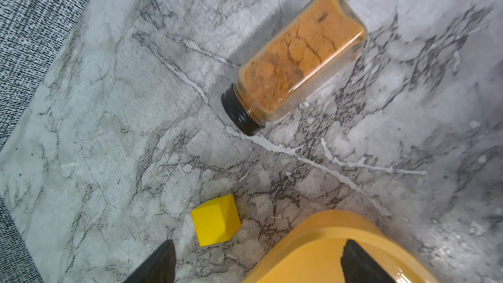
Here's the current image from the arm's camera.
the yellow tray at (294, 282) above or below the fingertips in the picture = below
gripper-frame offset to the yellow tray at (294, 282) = 1.4 inches to the right, then 4.0 inches down, then 1.7 inches forward
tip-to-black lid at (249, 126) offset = 0.2 inches to the left, then 0.9 inches up, then 3.1 inches forward
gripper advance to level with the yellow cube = 2.3 inches
